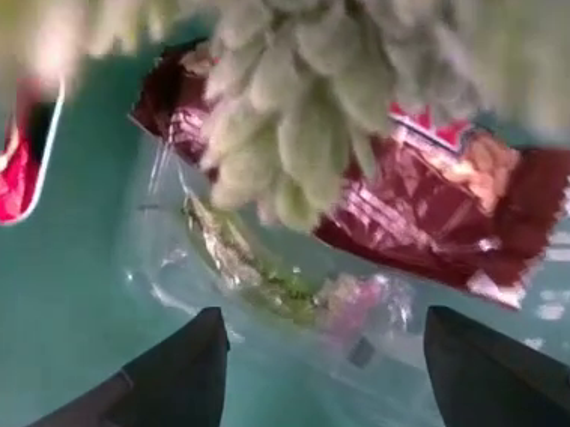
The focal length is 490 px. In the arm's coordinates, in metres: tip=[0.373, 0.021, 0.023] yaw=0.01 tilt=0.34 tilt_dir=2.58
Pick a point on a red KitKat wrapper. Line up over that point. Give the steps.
Red KitKat wrapper: at (450, 221)
Going straight down, the gripper lands at: (342, 308)
Gap right in the picture ≈ 0.024 m
Gap up in the picture ≈ 0.026 m
Picture right, in the arm's axes = (cos(yaw), sin(yaw)) = (cos(0.01), sin(0.01)) = (1.000, 0.010)
Picture up, in the arm's axes = (-sin(yaw), cos(yaw)) = (-0.010, 1.000)
Move = gap right × picture right + gap up × picture up = 0.024 × (1.000, 0.010) + 0.026 × (-0.010, 1.000) = (0.024, 0.026) m
New position = tip + move = (0.373, 0.021) + (0.024, 0.026) = (0.397, 0.047) m
Distance to move = √(0.024² + 0.026²) = 0.035 m
Already lined up (within 0.02 m)? 0.035 ≥ 0.02, so no
